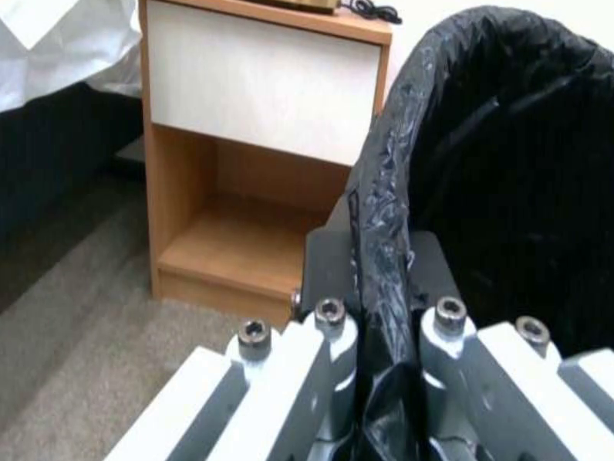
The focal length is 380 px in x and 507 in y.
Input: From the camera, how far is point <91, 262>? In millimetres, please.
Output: 829 millimetres
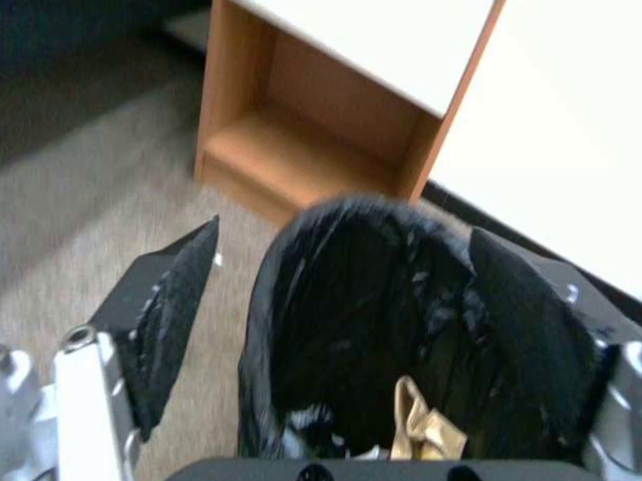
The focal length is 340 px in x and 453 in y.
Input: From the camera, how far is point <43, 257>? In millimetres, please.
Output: 451 millimetres
